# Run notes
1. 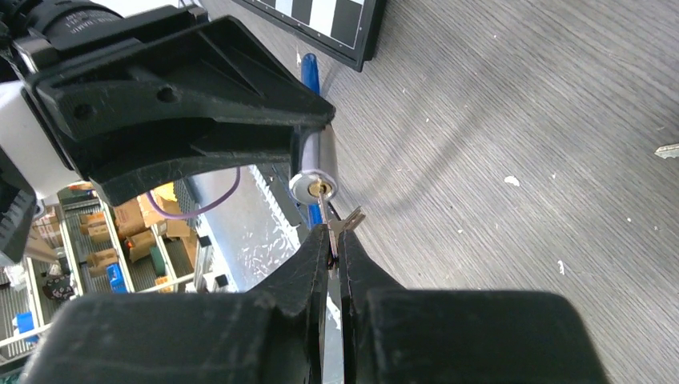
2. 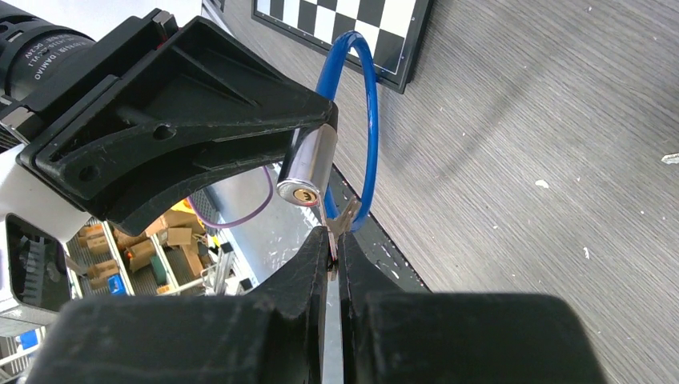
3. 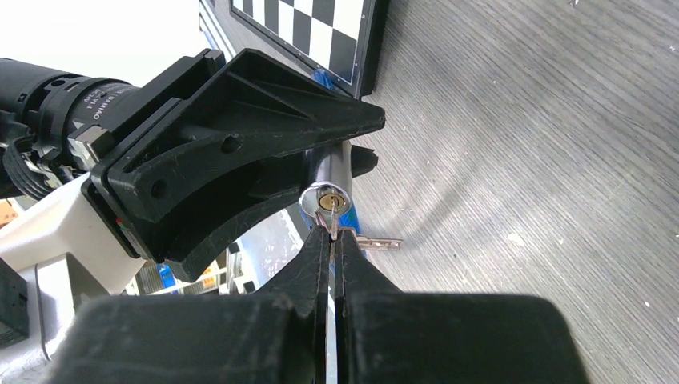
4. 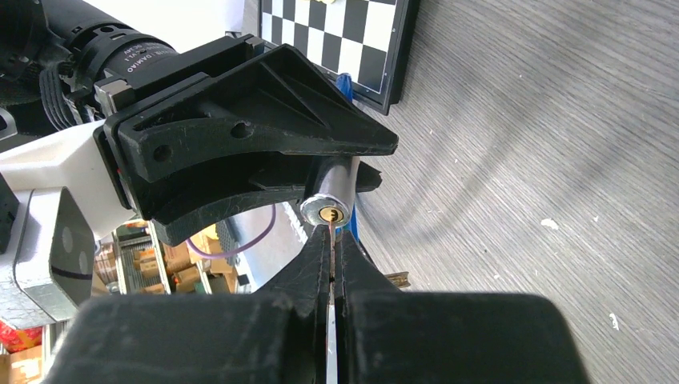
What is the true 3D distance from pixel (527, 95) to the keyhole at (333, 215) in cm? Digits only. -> 15.5
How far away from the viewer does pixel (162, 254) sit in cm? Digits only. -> 375.4
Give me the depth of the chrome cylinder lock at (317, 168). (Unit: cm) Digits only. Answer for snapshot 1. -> 16.3
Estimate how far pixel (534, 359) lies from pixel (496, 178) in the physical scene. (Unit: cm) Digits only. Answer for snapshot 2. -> 31.8
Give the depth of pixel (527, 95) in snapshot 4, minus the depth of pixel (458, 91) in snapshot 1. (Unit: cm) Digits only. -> -3.5
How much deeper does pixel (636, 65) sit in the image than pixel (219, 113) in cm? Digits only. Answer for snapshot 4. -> 2.6
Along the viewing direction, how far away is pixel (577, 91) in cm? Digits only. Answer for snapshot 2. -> 25.5
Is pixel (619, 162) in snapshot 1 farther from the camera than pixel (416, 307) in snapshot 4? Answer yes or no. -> Yes.
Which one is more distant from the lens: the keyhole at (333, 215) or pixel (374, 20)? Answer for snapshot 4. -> pixel (374, 20)
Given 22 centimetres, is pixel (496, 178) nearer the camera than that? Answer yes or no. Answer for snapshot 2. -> No.
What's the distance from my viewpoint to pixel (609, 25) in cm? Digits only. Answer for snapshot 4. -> 17.9
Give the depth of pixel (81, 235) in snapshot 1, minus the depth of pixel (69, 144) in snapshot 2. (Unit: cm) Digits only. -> 348.7
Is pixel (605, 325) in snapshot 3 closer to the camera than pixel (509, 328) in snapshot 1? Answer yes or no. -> No.
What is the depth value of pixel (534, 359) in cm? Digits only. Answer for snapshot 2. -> 3.1
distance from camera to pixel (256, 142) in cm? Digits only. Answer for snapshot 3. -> 14.9
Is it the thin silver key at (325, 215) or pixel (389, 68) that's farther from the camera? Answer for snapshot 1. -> pixel (389, 68)
